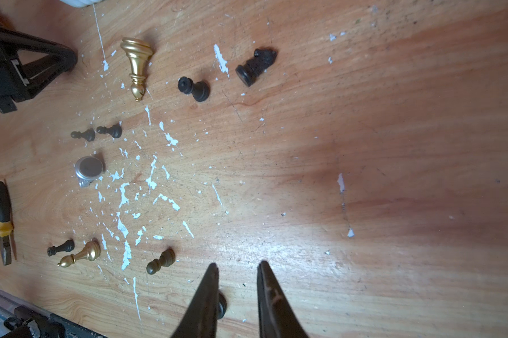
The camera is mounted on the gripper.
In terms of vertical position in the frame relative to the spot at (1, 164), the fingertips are further down.
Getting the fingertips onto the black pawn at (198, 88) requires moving 3.7 cm left, 6.8 cm up and 11.7 cm forward.
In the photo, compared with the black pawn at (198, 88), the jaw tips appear lower.
